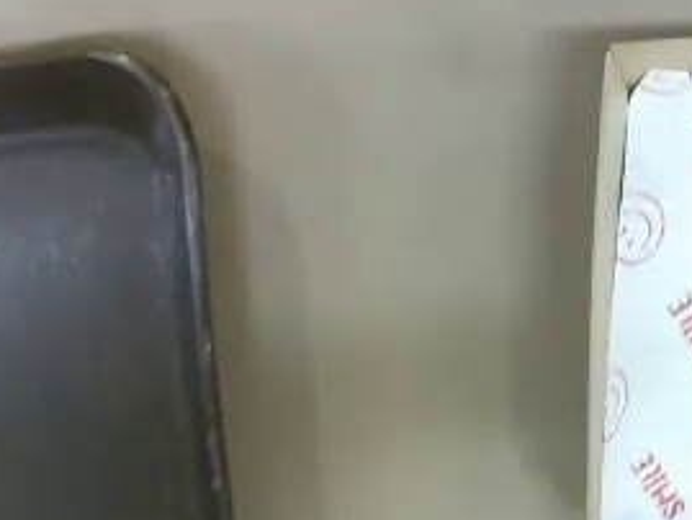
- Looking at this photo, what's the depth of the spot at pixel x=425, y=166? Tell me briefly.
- 0.233 m.
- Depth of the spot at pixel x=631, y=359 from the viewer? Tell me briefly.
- Maybe 0.229 m.
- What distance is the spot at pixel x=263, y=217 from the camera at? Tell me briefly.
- The spot at pixel x=263, y=217 sits about 0.243 m away.
